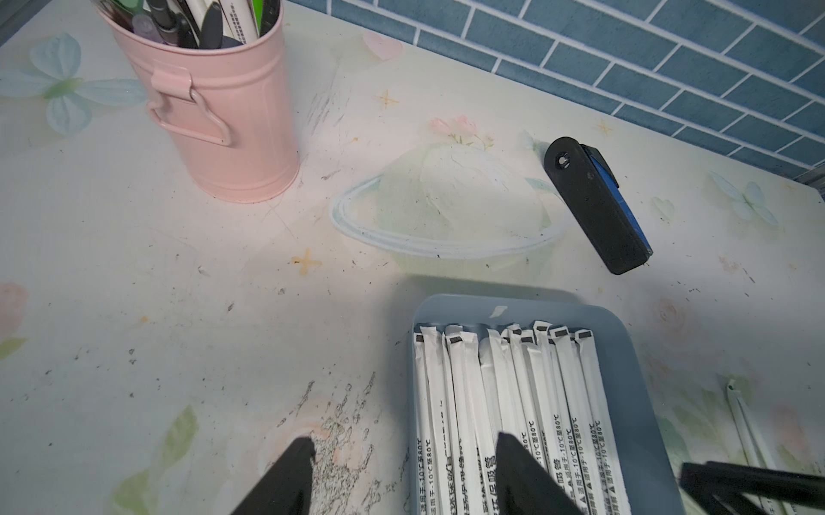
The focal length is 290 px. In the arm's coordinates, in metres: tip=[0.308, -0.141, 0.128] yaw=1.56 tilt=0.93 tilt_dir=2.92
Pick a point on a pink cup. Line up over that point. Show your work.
Pink cup: pixel (214, 112)
Where the gripper would land: (356, 429)
Error right in the image ~ -0.106 m
Error up in the image ~ 0.163 m
Image right, in the arm's axes = (cos(yaw), sin(yaw)) = (cos(1.56), sin(1.56)) = (0.011, 1.000)
Image up, in the arm's axes = (-sin(yaw), cos(yaw)) = (-1.000, 0.011)
Move = error right * image right + error up * image up = -0.106 * (0.011, 1.000) + 0.163 * (-1.000, 0.011) = (-0.164, -0.104) m
New position = tip + move = (0.308, -0.141) + (-0.164, -0.104) = (0.144, -0.245) m
Distance to move = sqrt((-0.164)**2 + (-0.104)**2) = 0.194 m
Already lined up (within 0.02 m)? 0.194 >= 0.02, so no
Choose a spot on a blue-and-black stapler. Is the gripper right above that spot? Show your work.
Blue-and-black stapler: pixel (598, 209)
Where the gripper would land: (356, 429)
Error right in the image ~ 0.246 m
Error up in the image ~ 0.200 m
Image right, in the arm's axes = (cos(yaw), sin(yaw)) = (cos(1.56), sin(1.56)) = (0.011, 1.000)
Image up, in the arm's axes = (-sin(yaw), cos(yaw)) = (-1.000, 0.011)
Move = error right * image right + error up * image up = 0.246 * (0.011, 1.000) + 0.200 * (-1.000, 0.011) = (-0.197, 0.248) m
New position = tip + move = (0.308, -0.141) + (-0.197, 0.248) = (0.111, 0.107) m
Distance to move = sqrt((-0.197)**2 + 0.248**2) = 0.317 m
Lined up (within 0.02 m)? 0.317 >= 0.02, so no
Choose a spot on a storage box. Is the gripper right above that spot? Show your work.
Storage box: pixel (625, 339)
Where the gripper would land: (356, 429)
Error right in the image ~ 0.210 m
Error up in the image ~ 0.061 m
Image right, in the arm's axes = (cos(yaw), sin(yaw)) = (cos(1.56), sin(1.56)) = (0.011, 1.000)
Image up, in the arm's axes = (-sin(yaw), cos(yaw)) = (-1.000, 0.011)
Move = error right * image right + error up * image up = 0.210 * (0.011, 1.000) + 0.061 * (-1.000, 0.011) = (-0.059, 0.211) m
New position = tip + move = (0.308, -0.141) + (-0.059, 0.211) = (0.249, 0.070) m
Distance to move = sqrt((-0.059)**2 + 0.211**2) = 0.219 m
Lined up (within 0.02 m)? 0.219 >= 0.02, so no
